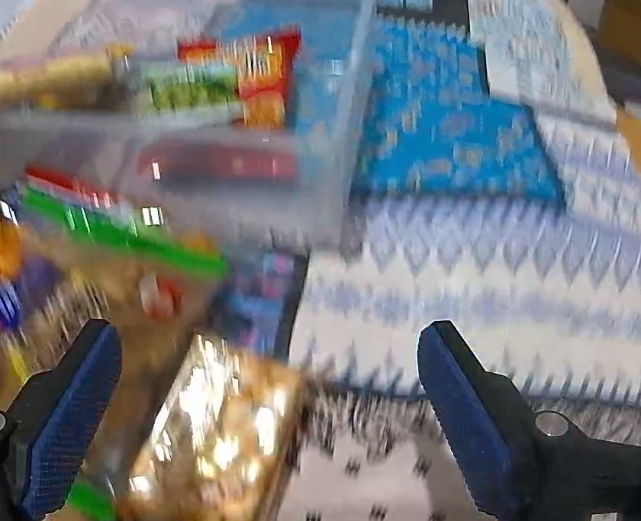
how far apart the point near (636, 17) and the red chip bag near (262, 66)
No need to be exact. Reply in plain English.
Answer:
I get 1.15 metres.
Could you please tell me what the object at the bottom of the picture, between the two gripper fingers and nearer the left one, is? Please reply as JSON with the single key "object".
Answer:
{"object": "shiny golden packet"}
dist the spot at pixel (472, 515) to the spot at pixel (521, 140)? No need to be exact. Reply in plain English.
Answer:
Around 0.22 metres, point to point.
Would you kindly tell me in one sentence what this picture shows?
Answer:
It shows a gripper above a patterned cloth, with several packaged items and a clear plastic container on the left.
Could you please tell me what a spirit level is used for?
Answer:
A spirit level is used to check whether a surface is perfectly horizontal or vertical.
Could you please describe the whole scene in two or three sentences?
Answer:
Two dark gripper fingers with blue pads reach over a surface covered in patterned fabric in blue, white, grey and black. On the left are a clear plastic container holding colourful packets, a clear bag with a green strip along its top, and a shiny golden packet. The picture is somewhat blurry.
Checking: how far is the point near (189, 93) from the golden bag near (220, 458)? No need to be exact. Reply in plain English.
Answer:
approx 0.17 metres
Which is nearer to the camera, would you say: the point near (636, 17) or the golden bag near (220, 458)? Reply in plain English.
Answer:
The golden bag is nearer.
